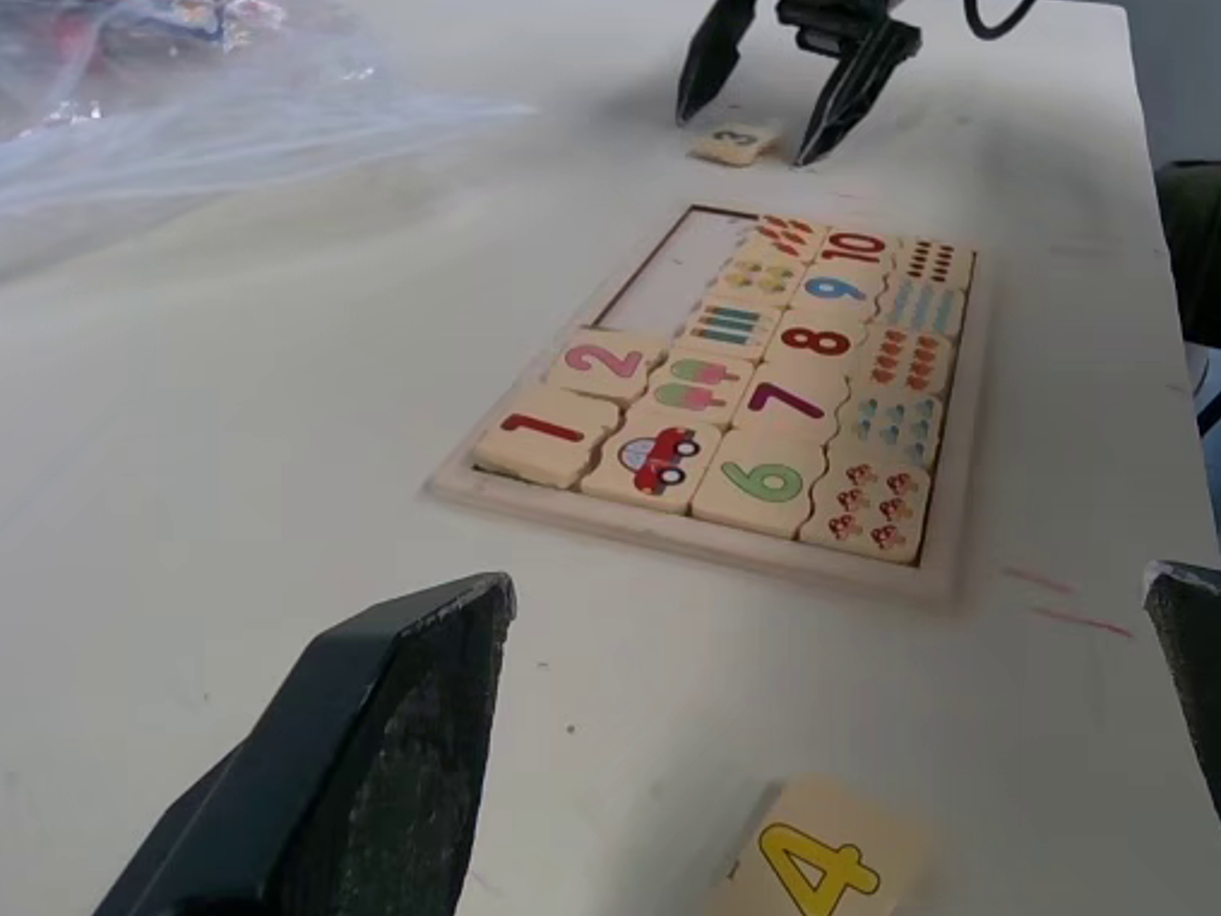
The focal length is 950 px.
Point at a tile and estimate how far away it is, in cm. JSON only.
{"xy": [654, 465], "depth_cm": 24.4}
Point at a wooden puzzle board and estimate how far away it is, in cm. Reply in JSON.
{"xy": [787, 357], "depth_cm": 28.9}
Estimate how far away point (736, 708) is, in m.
0.191
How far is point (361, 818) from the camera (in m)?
0.064
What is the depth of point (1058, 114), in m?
0.517
